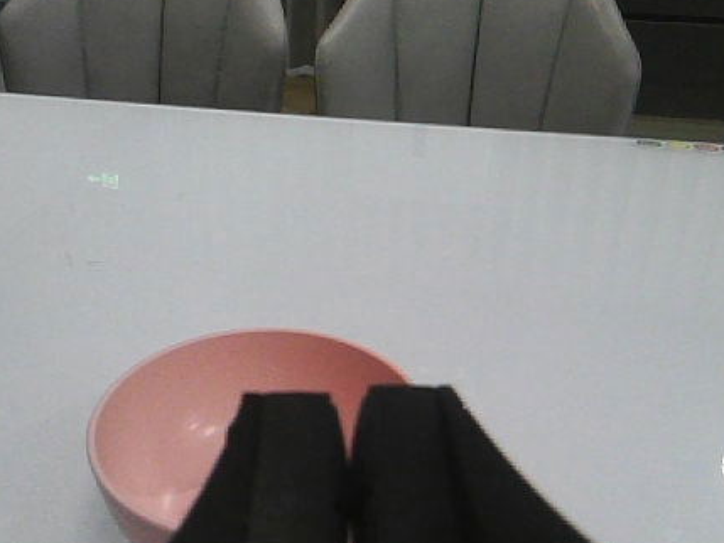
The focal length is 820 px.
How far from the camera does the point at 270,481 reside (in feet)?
0.312

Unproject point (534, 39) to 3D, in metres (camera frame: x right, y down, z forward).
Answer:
(0.243, -0.328, 1.160)

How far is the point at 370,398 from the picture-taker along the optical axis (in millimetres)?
116

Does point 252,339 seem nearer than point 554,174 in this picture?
Yes

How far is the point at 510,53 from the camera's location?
1178mm

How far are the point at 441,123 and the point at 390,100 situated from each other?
0.086 meters

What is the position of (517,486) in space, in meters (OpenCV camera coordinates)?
(0.017, 0.023, 0.093)

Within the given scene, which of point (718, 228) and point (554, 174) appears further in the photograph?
point (554, 174)

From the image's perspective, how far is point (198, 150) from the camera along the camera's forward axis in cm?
81.1

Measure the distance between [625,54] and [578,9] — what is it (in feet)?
0.330

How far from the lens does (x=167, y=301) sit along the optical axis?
0.536 meters

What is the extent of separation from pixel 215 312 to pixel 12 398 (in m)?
0.133

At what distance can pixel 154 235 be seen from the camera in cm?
62.8

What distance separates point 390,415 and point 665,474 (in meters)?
0.332

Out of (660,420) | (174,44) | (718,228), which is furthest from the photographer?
(174,44)

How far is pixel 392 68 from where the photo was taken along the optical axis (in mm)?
1190

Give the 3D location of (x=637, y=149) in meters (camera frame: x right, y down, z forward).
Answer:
(0.281, -0.125, 0.849)

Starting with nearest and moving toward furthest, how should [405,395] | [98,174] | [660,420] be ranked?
[405,395] → [660,420] → [98,174]

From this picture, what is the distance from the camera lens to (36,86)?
1228 millimetres

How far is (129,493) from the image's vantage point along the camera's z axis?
345 mm

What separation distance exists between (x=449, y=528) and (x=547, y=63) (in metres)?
1.140

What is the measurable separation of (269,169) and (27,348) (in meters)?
0.336

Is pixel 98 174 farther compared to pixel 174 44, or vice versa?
pixel 174 44
